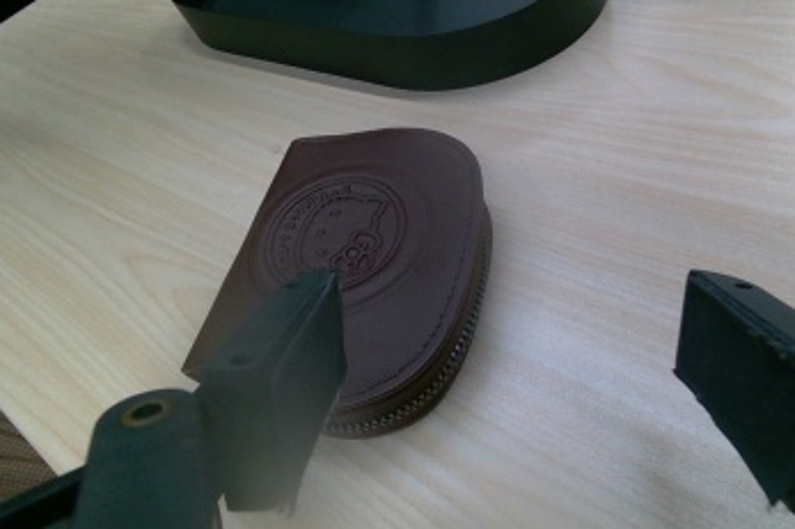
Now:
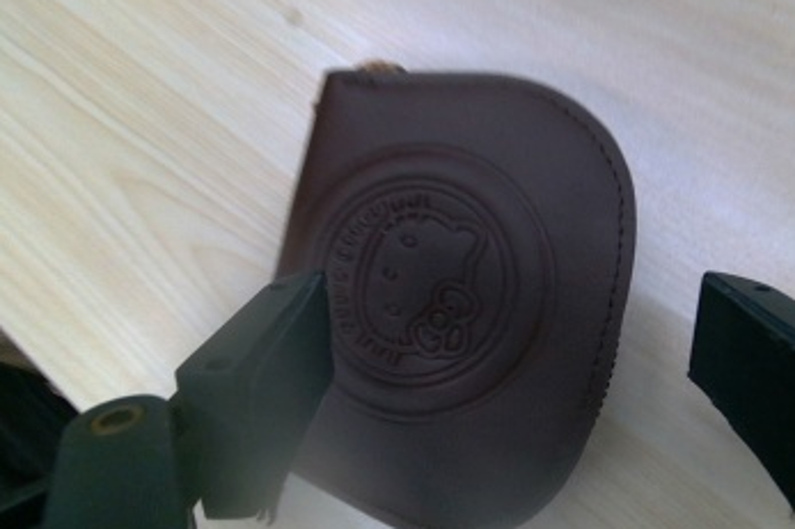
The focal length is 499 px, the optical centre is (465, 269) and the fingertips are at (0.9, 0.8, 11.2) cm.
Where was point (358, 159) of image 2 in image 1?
[302, 179]
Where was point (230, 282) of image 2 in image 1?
[198, 308]
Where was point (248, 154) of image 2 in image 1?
[229, 226]
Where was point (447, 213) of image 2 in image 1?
[362, 193]
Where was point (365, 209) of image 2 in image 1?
[306, 199]
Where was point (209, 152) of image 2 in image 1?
[201, 229]
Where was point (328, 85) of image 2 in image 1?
[290, 148]
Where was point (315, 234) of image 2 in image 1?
[267, 224]
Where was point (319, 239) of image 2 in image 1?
[271, 224]
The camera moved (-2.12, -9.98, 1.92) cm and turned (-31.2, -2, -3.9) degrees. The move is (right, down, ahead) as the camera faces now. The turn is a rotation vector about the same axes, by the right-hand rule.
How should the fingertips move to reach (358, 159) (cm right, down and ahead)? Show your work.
Match in image 1: (302, 179)
Lens distortion: small
With the camera's turn undone = (302, 179) rotated by (31.2, 2, 3.9) degrees = (293, -183)
Parallax in y = -183 − 159 = -342 px
Pixels from centre = -183 − 269 = -452 px
Depth = (focal length × move down − pixels from centre × move ahead) ÷ parallax = (499 × (-9.98) − (-452) × 1.92) ÷ (-342) = (-4980.02 − (-867.84)) ÷ (-342) = -4112.18 ÷ (-342) = 12.0 cm
Right of the camera = (x − centre x) × depth ÷ focal length = (358 − 465) × 12.0 ÷ 499 = -2.6 cm
Down from the camera = (y − centre y) × depth ÷ focal length = (159 − 269) × 12.0 ÷ 499 = -2.6 cm
From the fingertips = (right, down, depth) − fingertips = (-2.6, -2.6, 12.0) − (0.9, 0.8, 11.2) = (-3.5, -3.4, 0.8) cm
If I closed now, would that point be between the fingertips? no
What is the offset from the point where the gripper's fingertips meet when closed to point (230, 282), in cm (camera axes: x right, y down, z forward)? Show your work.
Match in image 1: (198, 308)
Lens distortion: small
With the camera's turn undone = (198, 308) rotated by (31.2, 2, 3.9) degrees = (196, -1)
Parallax in y = -1 − 282 = -283 px
Pixels from centre = -1 − 269 = -270 px
Depth = (focal length × move down − pixels from centre × move ahead) ÷ parallax = (499 × (-9.98) − (-270) × 1.92) ÷ (-283) = (-4980.02 − (-518.4)) ÷ (-283) = -4461.62 ÷ (-283) = 15.8 cm
Right of the camera = (x − centre x) × depth ÷ focal length = (230 − 465) × 15.8 ÷ 499 = -7.4 cm
Down from the camera = (y − centre y) × depth ÷ focal length = (282 − 269) × 15.8 ÷ 499 = 0.4 cm
From the fingertips = (right, down, depth) − fingertips = (-7.4, 0.4, 15.8) − (0.9, 0.8, 11.2) = (-8.3, -0.4, 4.6) cm
If I closed now, would that point be between the fingertips? no
